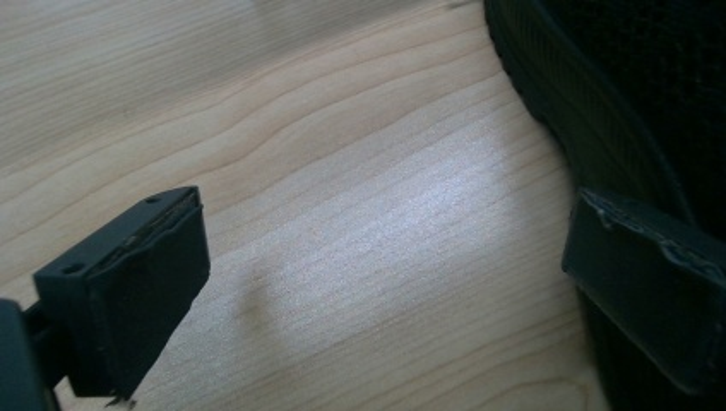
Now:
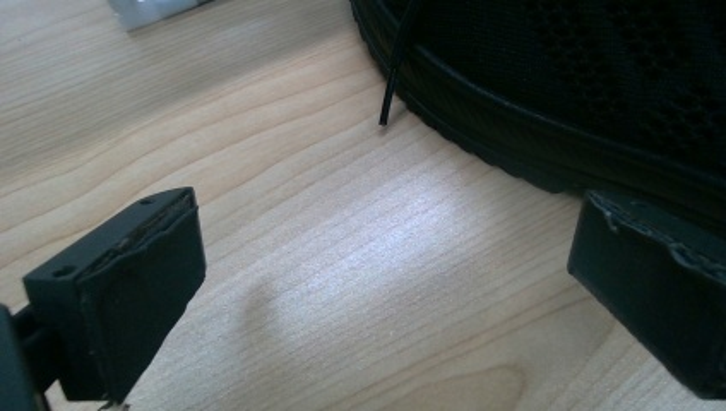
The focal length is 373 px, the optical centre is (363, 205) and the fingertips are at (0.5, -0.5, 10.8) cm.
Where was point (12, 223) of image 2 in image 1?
[161, 154]
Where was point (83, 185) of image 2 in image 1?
[223, 122]
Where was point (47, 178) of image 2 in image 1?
[188, 114]
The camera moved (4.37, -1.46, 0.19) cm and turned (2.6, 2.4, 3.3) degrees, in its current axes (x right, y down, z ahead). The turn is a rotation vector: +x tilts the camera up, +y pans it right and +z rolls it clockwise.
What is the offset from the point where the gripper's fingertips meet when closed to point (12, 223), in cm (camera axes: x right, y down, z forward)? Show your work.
Match in image 1: (161, 154)
Lens distortion: small
Corrected for the turn = (161, 154) rotated by (-2.6, -2.4, -3.3) degrees = (139, 182)
Parallax in x = 139 - 12 = 127 px
Pixels from centre = 139 - 363 = -224 px
Depth = (focal length * move right - pixels from centre * move ahead) / parallax = (373 * 4.37 - (-224) * 0.19) / 127 = (1630.01 - (-42.56)) / 127 = 1672.57 / 127 = 13.2 cm
Right of the camera = (x - centre x) * depth / focal length = (12 - 363) * 13.2 / 373 = -12.4 cm
Down from the camera = (y - centre y) * depth / focal length = (223 - 205) * 13.2 / 373 = 0.6 cm
From the fingertips = (right, down, depth) - fingertips = (-12.4, 0.6, 13.2) - (0.5, -0.5, 10.8) = (-12.9, 1.1, 2.4) cm
If I closed now, would that point be between the fingertips? no
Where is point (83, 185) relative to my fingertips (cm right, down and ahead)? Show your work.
Match in image 1: (223, 122)
Lens distortion: small
Corrected for the turn = (223, 122) rotated by (-2.6, -2.4, -3.3) degrees = (202, 147)
Parallax in x = 202 - 83 = 119 px
Pixels from centre = 202 - 363 = -161 px
Depth = (focal length * move right - pixels from centre * move ahead) / parallax = (373 * 4.37 - (-161) * 0.19) / 119 = (1630.01 - (-30.59)) / 119 = 1660.6 / 119 = 14.0 cm
Right of the camera ≈ -10.7 cm
Down from the camera ≈ -0.8 cm
From the fingertips = (right, down, depth) - fingertips = (-10.7, -0.8, 14.0) - (0.5, -0.5, 10.8) = (-11.2, -0.3, 3.2) cm
If I closed now, would that point be between the fingertips? no
